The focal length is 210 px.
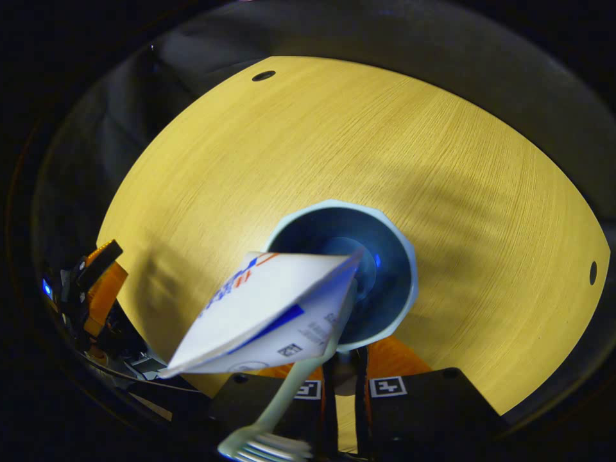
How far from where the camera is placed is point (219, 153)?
27.5 centimetres

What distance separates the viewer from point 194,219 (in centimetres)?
25.9

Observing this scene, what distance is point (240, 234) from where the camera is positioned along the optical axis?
0.769ft

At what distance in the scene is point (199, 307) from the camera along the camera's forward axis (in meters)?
0.227

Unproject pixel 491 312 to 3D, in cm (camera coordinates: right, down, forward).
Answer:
(19.7, 10.3, 14.3)

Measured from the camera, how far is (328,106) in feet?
0.840

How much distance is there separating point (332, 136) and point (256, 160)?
10.4 centimetres

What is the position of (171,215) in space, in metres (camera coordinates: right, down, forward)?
(-0.220, -0.028, 0.275)

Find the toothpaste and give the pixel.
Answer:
(265, 314)

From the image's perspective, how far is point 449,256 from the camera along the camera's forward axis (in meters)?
0.173

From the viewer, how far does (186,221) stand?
26.3 centimetres

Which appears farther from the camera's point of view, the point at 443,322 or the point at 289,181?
the point at 289,181

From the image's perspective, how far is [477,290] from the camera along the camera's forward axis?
0.156m

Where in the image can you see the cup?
(374, 257)

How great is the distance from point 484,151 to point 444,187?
0.109 meters

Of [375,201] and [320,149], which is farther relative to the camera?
[320,149]

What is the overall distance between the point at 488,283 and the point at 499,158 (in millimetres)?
201

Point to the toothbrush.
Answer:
(280, 400)

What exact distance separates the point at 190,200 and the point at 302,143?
18.3 centimetres
